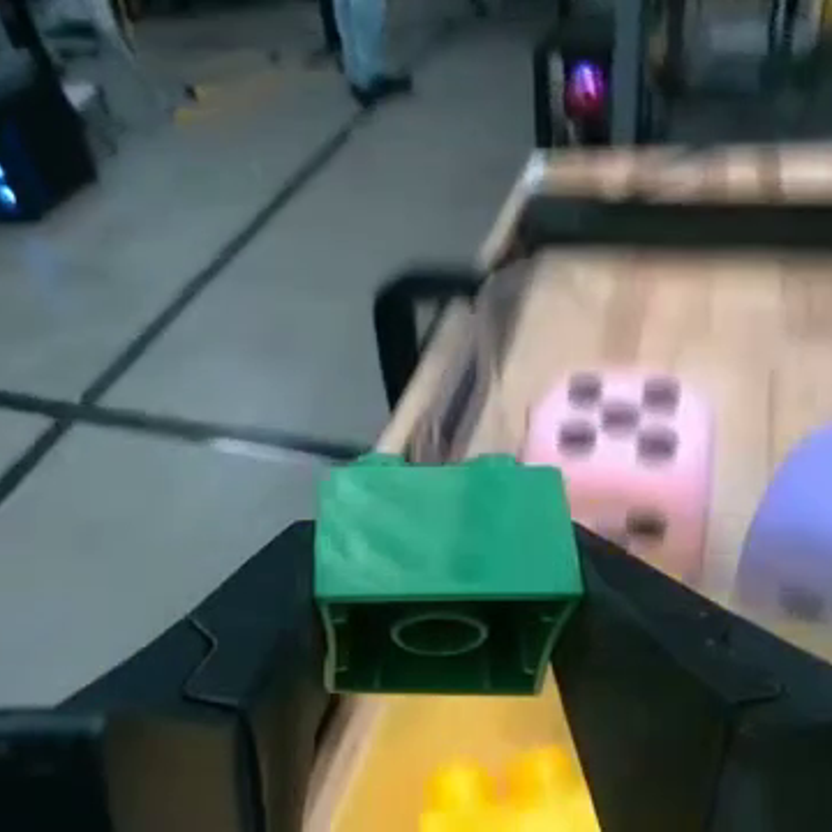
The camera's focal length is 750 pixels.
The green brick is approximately 31mm in width.
